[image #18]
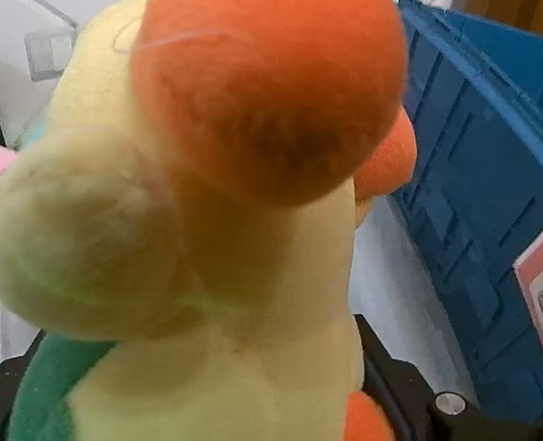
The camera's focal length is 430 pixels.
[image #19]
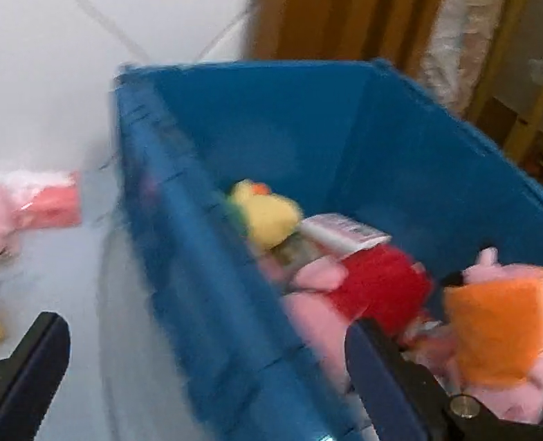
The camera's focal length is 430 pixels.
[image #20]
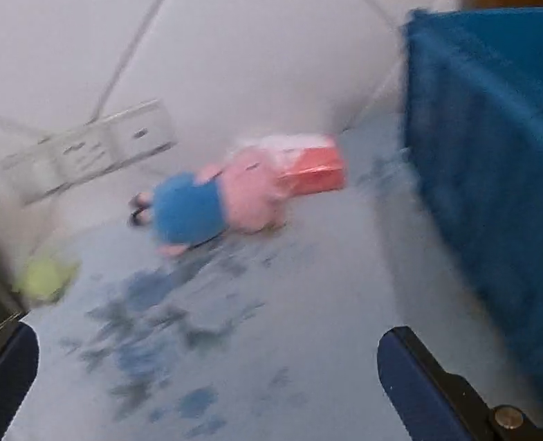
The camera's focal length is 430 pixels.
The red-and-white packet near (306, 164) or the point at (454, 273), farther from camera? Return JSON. {"result": "red-and-white packet near (306, 164)"}
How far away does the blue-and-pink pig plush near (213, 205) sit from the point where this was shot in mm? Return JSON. {"result_mm": 580}
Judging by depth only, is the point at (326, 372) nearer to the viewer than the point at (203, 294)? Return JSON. {"result": true}
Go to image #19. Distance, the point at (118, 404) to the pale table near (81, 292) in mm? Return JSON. {"result_mm": 182}
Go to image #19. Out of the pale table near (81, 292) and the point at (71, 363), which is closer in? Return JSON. {"result": "point at (71, 363)"}
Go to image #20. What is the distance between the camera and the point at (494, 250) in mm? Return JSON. {"result_mm": 399}
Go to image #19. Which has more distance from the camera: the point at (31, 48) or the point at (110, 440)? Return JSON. {"result": "point at (31, 48)"}
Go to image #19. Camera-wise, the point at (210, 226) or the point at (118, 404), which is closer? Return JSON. {"result": "point at (210, 226)"}
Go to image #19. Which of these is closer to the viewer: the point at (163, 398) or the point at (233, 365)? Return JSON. {"result": "point at (233, 365)"}
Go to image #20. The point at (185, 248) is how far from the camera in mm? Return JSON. {"result_mm": 603}
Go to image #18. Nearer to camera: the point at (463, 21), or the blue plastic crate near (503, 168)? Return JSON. {"result": "blue plastic crate near (503, 168)"}
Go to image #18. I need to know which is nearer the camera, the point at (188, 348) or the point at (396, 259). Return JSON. {"result": "point at (188, 348)"}
